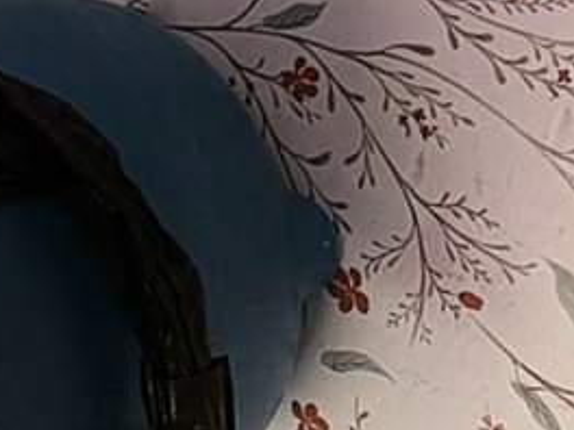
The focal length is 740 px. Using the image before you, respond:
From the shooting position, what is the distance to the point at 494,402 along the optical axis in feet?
0.74

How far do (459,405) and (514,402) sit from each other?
2.0cm

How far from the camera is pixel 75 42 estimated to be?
188 millimetres

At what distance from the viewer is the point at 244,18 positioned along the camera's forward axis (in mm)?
260

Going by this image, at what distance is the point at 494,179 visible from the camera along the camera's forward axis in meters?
0.21

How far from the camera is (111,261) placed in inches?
6.43

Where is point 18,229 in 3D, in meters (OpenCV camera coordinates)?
(-0.056, 0.004, 0.149)

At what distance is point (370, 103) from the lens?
23.2cm

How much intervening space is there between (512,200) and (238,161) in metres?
0.08

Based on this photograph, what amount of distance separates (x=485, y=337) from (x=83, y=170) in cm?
13.4

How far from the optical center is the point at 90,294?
0.521ft

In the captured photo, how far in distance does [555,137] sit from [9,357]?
0.15m

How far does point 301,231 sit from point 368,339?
0.162ft

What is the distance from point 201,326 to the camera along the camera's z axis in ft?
0.53

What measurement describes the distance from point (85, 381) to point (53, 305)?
0.75 inches

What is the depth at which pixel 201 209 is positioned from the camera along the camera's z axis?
18.6 centimetres

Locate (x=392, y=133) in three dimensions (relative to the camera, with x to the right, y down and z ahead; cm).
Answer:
(3.3, -2.5, 22.9)

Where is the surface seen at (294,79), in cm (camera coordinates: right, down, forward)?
(0.3, -4.6, 25.0)
